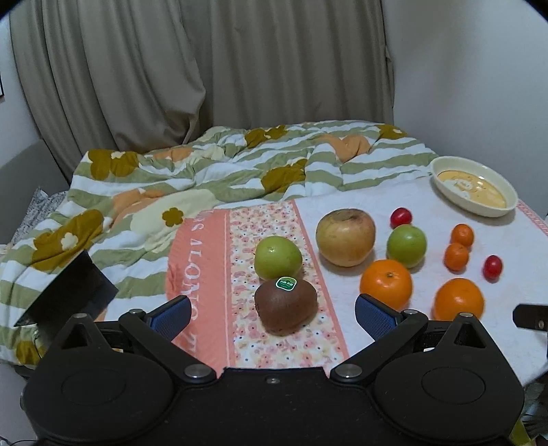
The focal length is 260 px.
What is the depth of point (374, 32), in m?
1.04
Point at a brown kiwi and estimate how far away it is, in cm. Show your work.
Position in the image: (284, 302)
Edges: (256, 310), (316, 296)
Apparent size = sqrt((316 - 256)**2 + (310 - 296)**2) = 62 px
Real size ~ 6.1 cm
Distance from the camera = focal length * real size / apparent size = 260 * 6.1 / 62 = 25.6 cm
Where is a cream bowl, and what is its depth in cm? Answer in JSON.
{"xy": [440, 164], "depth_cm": 43.6}
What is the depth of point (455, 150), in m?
0.93
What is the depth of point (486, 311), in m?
0.22
